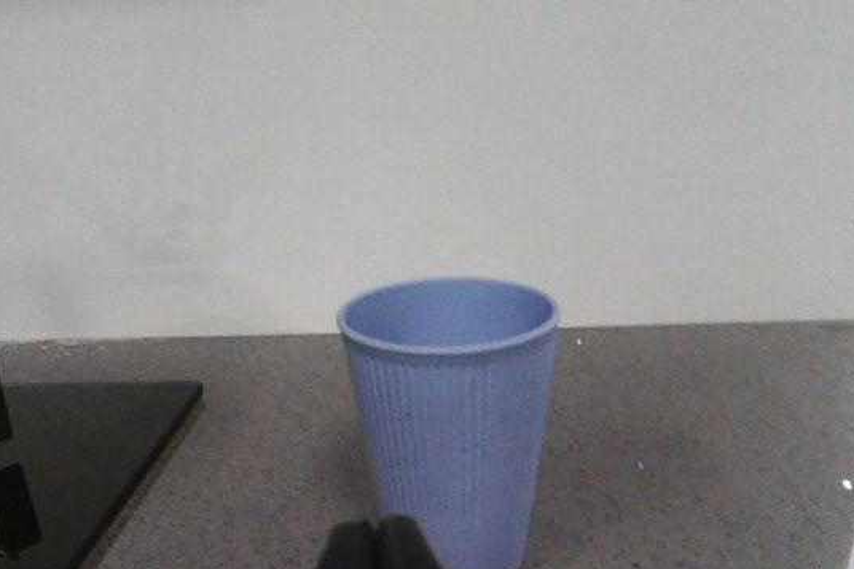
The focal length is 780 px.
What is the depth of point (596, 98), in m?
0.50
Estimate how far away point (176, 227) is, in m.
0.56
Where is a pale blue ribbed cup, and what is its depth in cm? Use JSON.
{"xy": [448, 354], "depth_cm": 24.9}
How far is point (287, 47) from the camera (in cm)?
50.4
